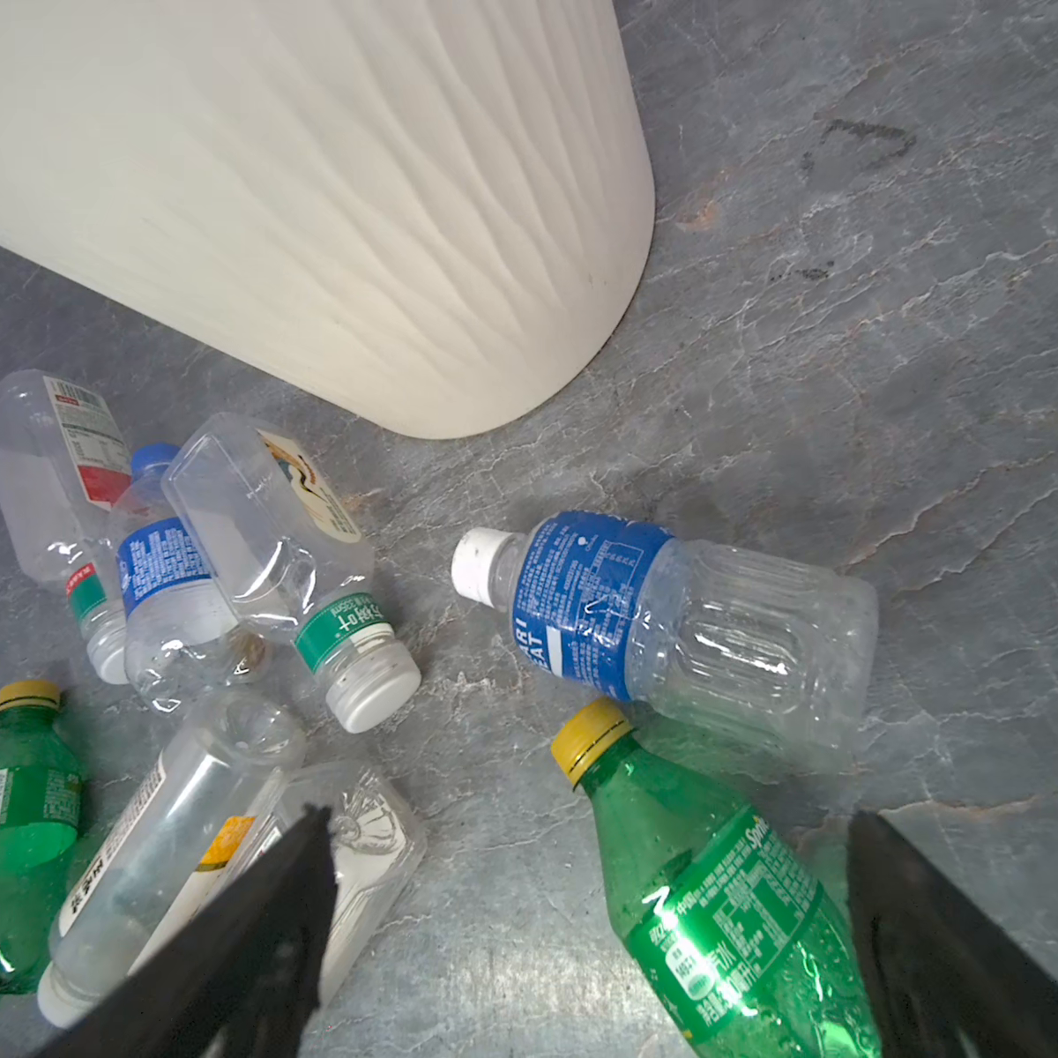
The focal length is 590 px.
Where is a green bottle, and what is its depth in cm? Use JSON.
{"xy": [731, 914], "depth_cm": 17.4}
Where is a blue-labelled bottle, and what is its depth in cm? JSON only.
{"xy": [647, 623], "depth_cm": 20.2}
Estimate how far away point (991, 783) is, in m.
0.208
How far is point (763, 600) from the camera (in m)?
0.191
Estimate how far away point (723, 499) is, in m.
0.264
